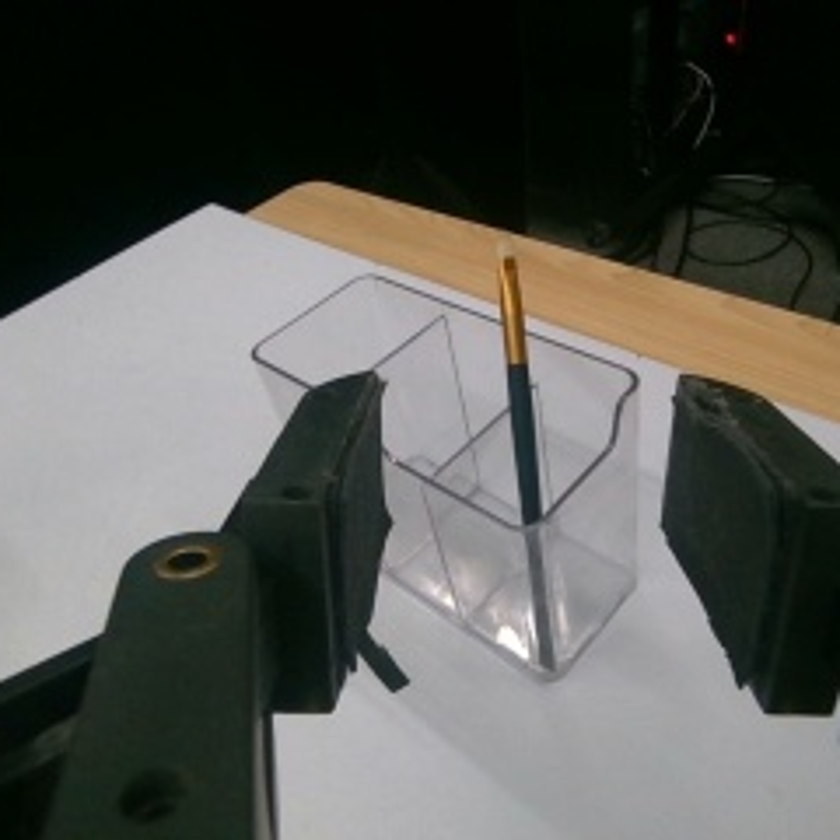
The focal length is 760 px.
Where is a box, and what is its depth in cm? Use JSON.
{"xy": [526, 586], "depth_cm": 23.0}
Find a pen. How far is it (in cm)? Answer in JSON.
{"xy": [512, 316], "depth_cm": 24.7}
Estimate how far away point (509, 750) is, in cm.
25.6
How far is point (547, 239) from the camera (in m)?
1.854
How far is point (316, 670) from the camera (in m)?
0.079
